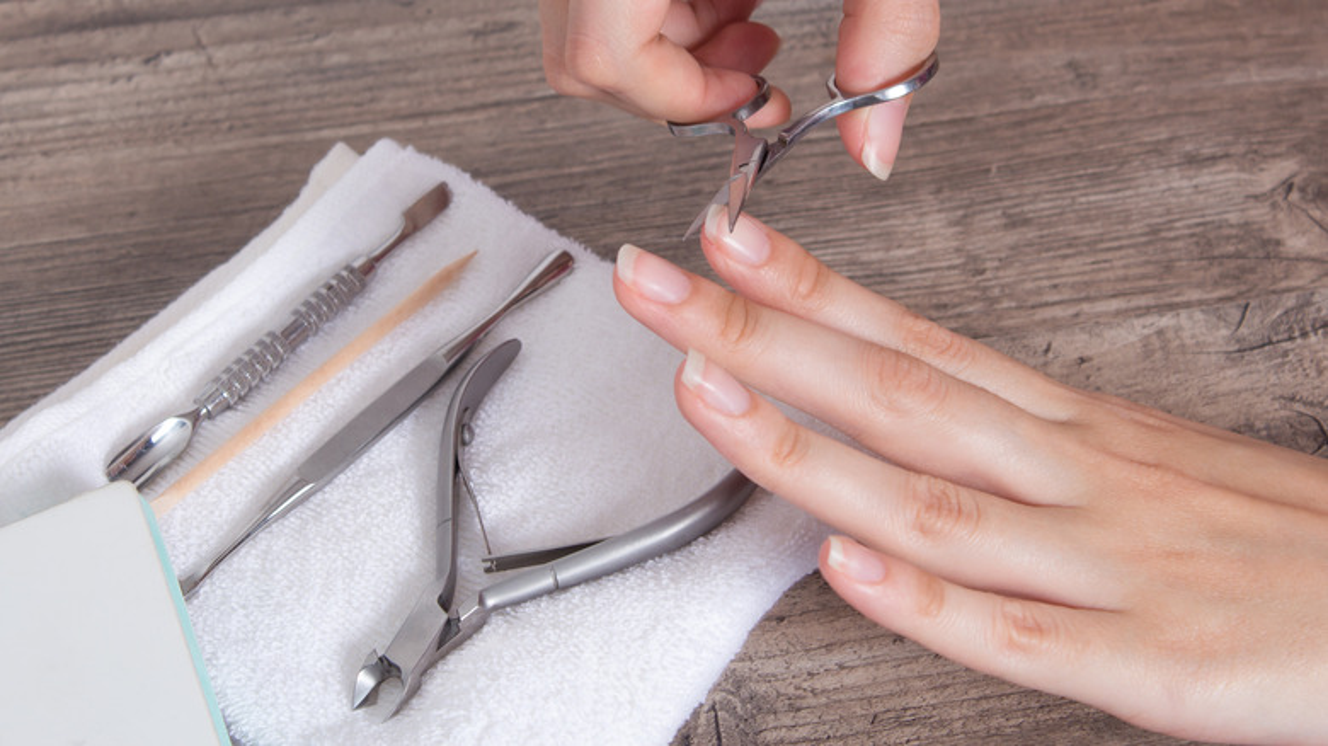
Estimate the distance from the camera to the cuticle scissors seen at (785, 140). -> 13.6 inches
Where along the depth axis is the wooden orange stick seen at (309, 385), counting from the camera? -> 15.1 inches
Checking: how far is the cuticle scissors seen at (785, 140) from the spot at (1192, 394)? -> 5.4 inches
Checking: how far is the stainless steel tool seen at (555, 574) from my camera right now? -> 13.6 inches
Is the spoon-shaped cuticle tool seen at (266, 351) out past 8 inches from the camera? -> yes
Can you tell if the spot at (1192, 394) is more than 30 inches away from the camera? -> no
